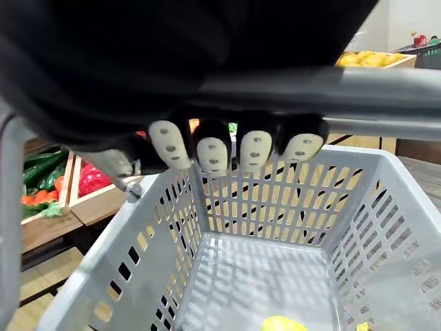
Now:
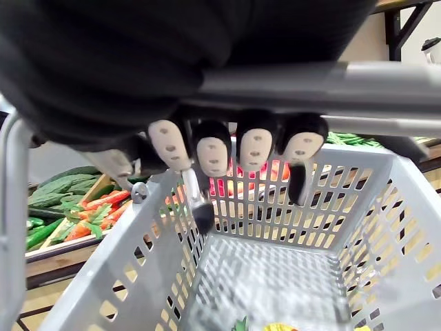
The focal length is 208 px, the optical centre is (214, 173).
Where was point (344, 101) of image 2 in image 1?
on the gripper
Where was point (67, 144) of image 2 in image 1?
on the gripper
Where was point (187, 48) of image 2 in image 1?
on the gripper
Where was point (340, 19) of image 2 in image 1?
on the gripper
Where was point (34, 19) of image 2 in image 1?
on the gripper
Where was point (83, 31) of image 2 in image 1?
on the gripper
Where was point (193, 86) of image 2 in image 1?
on the gripper
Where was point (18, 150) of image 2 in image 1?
moved
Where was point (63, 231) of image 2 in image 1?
out of view
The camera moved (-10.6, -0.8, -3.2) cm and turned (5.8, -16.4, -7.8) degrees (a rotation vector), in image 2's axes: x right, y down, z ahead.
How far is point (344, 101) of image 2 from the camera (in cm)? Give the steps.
Same point in image 1: it moves with the camera, so can't triangulate
Depth ≈ 6.0 cm
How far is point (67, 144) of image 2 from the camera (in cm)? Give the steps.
Same point in image 1: it moves with the camera, so can't triangulate
Depth ≈ 6.7 cm
